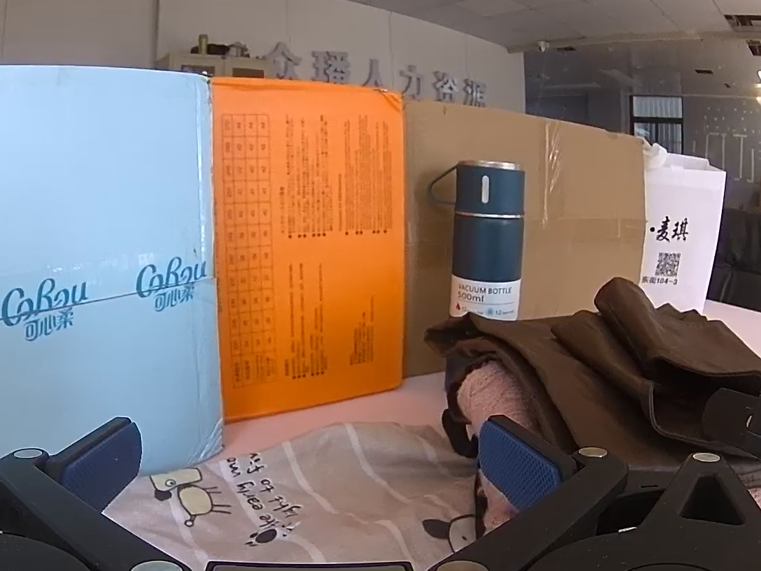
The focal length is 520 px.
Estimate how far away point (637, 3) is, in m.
3.320
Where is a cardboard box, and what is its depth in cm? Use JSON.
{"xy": [555, 205], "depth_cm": 54.8}
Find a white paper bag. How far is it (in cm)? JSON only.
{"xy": [680, 233], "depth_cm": 68.6}
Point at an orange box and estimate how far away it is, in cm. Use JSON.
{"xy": [310, 261], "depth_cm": 43.9}
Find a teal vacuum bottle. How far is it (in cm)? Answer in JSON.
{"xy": [488, 240], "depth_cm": 43.1}
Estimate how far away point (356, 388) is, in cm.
48.0
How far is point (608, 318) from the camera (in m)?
0.288
